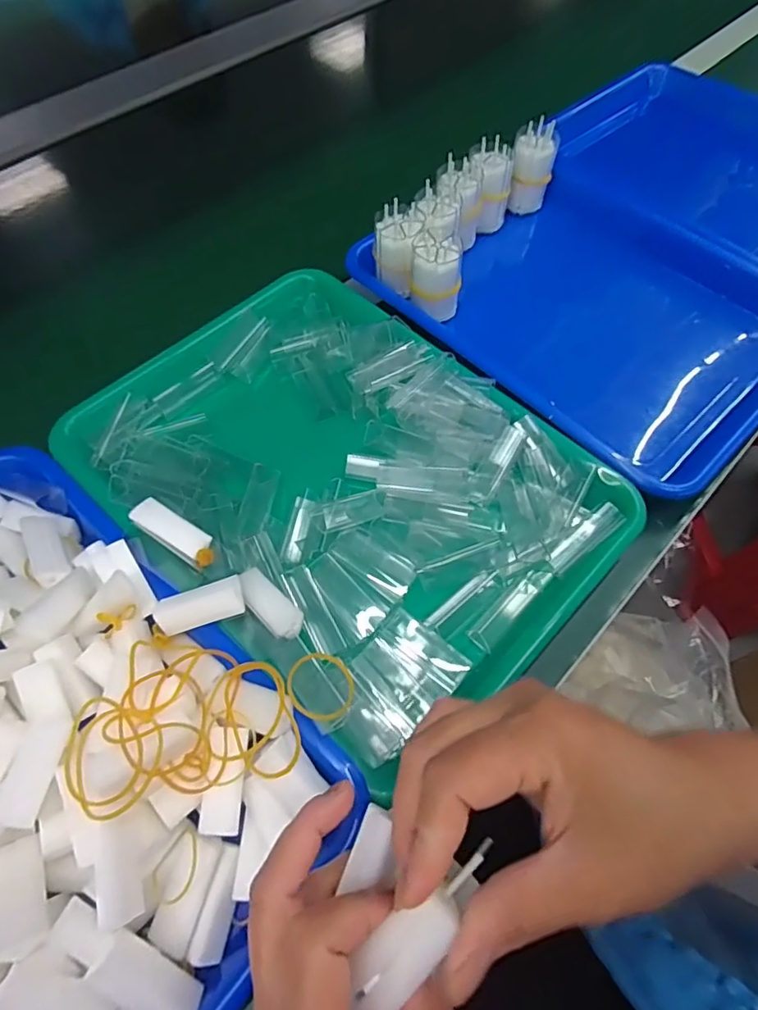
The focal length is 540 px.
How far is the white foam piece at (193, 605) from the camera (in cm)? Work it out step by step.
Opposite edges: (154, 621), (242, 593)
Real size ≈ 5.0 cm
Apparent size = √((242 − 154)² + (621 − 593)²) = 92 px
Distance = focal length × real size ÷ apparent size = 540 × 5.0 ÷ 92 = 29.3 cm
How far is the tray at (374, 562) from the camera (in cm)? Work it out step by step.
Opposite edges: (196, 332), (520, 678)
Real size ≈ 31.9 cm
Apparent size = √((520 − 196)² + (678 − 332)²) = 474 px
Distance = focal length × real size ÷ apparent size = 540 × 31.9 ÷ 474 = 36.3 cm
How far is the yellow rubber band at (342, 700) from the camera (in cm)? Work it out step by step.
Opposite edges: (320, 652), (320, 723)
Real size ≈ 3.7 cm
Apparent size = 723 − 652 = 71 px
Distance = focal length × real size ÷ apparent size = 540 × 3.7 ÷ 71 = 28.1 cm
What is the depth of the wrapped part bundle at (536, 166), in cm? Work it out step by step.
Opposite edges: (542, 115), (522, 216)
Real size ≈ 9.4 cm
Apparent size = √((542 − 522)² + (216 − 115)²) = 103 px
Distance = focal length × real size ÷ apparent size = 540 × 9.4 ÷ 103 = 49.3 cm
